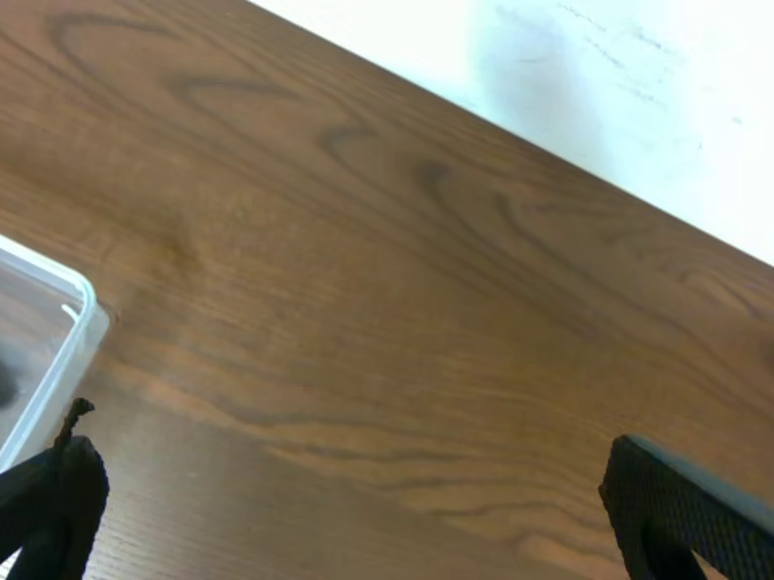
Estimate the left/right move needed to align the gripper with the container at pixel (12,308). Roughly is fine. Don't use digits.
Left by twenty-five centimetres.
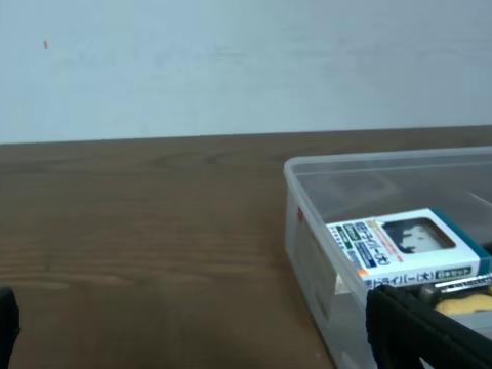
Estimate the left/right move needed to align the gripper with the container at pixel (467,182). Roughly is fine. Don't use digits.
Right by twenty-nine centimetres.
